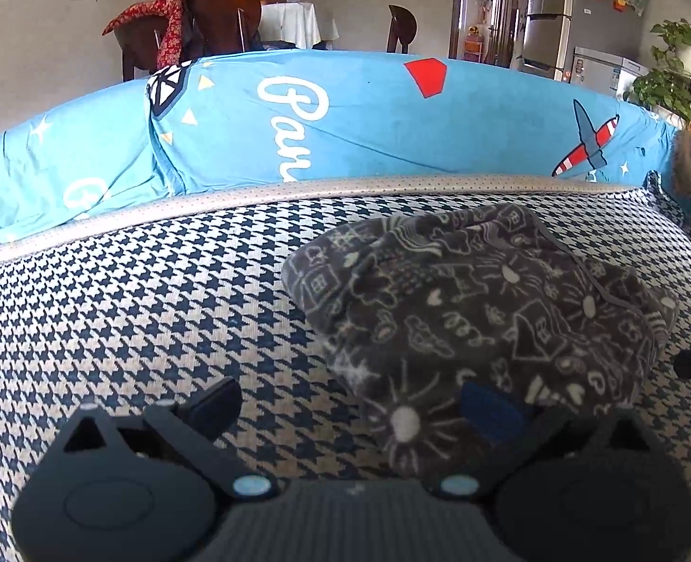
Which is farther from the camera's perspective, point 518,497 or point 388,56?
point 388,56

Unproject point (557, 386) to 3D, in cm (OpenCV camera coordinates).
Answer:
(11.5, 5.6, 16.0)

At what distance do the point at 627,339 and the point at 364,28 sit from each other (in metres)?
3.994

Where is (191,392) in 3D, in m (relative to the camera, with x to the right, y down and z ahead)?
(-0.108, 0.077, 0.221)

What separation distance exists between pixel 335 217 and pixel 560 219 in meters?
0.286

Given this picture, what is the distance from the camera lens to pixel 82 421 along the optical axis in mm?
70

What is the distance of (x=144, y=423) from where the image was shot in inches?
3.11

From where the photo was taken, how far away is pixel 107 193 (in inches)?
14.58

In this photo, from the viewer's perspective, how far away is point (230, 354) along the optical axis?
0.811ft

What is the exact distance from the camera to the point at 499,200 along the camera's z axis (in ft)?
1.380

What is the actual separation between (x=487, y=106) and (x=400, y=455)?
44.9 cm

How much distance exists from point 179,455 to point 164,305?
0.241 metres

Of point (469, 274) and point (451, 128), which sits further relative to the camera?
point (451, 128)

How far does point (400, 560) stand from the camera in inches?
1.56

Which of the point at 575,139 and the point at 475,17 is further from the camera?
the point at 475,17

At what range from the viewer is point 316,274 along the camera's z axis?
8.86 inches

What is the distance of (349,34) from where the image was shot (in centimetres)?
312.6

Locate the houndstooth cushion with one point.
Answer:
(136, 304)
